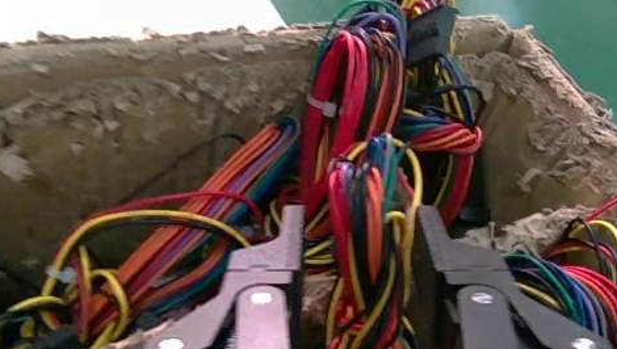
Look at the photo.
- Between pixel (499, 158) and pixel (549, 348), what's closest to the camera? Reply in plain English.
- In the depth comparison of pixel (499, 158) and pixel (549, 348), the closer one is pixel (549, 348).
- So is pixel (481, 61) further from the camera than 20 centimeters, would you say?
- Yep.
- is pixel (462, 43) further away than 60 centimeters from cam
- Nope.
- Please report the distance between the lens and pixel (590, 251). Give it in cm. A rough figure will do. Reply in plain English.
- The camera is separated from pixel (590, 251) by 22 centimeters.
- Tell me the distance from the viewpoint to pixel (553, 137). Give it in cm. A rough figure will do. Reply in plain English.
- From the lens, pixel (553, 137) is about 25 centimeters away.
